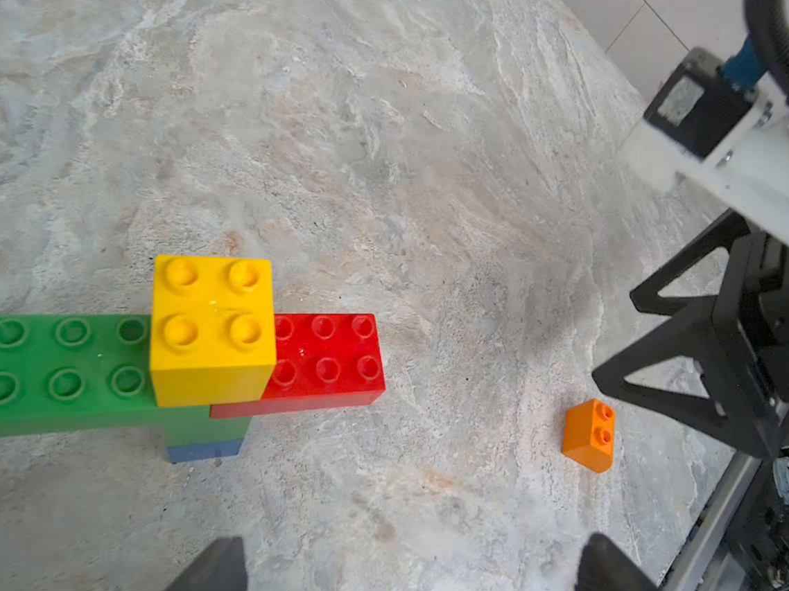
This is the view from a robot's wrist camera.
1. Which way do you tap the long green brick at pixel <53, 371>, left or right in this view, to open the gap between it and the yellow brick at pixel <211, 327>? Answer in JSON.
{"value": "left"}
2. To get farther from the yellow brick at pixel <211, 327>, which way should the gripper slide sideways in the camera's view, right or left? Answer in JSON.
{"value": "right"}
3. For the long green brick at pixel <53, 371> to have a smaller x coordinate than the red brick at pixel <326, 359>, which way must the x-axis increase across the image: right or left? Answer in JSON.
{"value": "right"}
